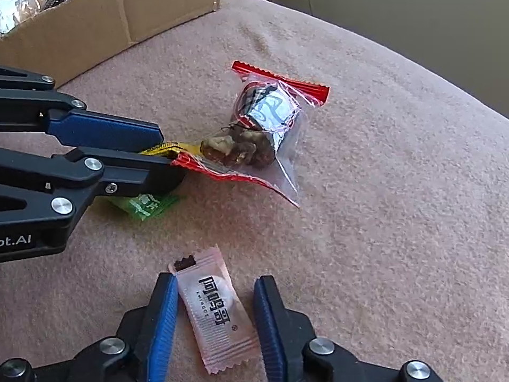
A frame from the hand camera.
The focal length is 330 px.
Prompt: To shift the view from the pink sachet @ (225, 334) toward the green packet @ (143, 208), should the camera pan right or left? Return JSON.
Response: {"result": "left"}

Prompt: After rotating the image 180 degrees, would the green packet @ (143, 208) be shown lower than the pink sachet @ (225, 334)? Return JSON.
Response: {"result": "yes"}

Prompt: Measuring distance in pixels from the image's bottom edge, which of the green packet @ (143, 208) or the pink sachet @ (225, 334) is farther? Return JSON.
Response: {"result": "the green packet"}

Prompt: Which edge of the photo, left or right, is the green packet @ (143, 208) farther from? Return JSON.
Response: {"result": "right"}

